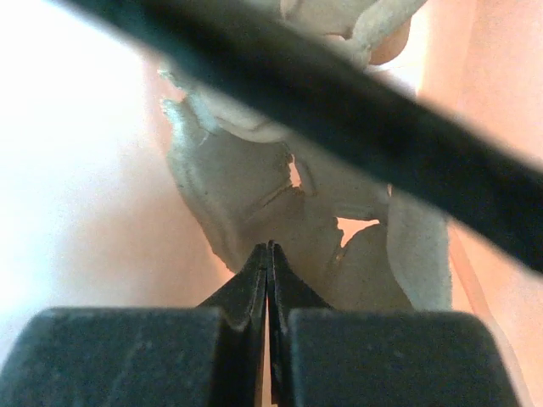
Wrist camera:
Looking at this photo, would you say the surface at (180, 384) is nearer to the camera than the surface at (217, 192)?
yep
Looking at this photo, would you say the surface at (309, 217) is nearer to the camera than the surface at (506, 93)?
yep
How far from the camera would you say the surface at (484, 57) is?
Depth: 18.5 centimeters.
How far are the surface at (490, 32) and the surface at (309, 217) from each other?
~14.4 centimeters
